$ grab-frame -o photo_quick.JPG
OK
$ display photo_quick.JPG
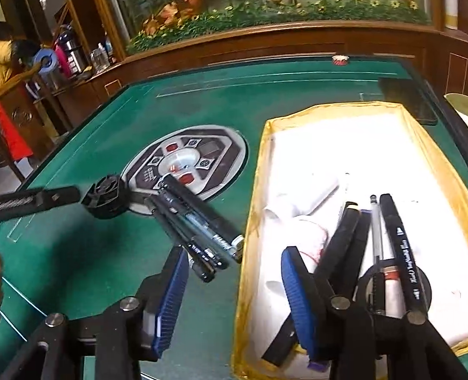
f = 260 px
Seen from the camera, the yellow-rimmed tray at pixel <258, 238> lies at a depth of 21.6 centimetres.
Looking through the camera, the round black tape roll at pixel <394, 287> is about 16.0 centimetres away.
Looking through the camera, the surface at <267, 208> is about 23.0 centimetres away.
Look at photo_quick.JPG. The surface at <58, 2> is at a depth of 288.0 centimetres.
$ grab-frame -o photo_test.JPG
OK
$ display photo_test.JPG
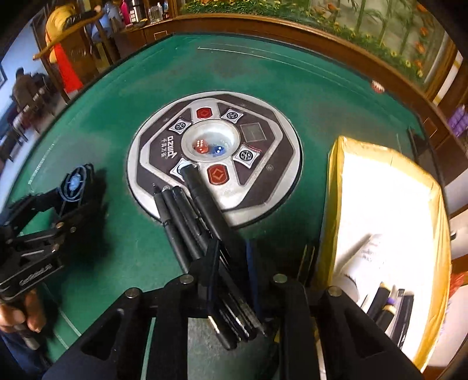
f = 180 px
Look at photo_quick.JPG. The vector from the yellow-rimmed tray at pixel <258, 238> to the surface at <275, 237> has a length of 1.6 centimetres.
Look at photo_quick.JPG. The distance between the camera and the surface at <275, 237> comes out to 21.9 centimetres.
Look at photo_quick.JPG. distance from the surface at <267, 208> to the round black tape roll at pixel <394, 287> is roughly 12.8 centimetres
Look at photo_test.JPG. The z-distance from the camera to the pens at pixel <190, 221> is 13.9 centimetres.
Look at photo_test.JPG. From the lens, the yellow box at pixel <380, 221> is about 13.7 centimetres away.
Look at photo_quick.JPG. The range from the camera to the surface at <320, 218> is 23.6 centimetres.
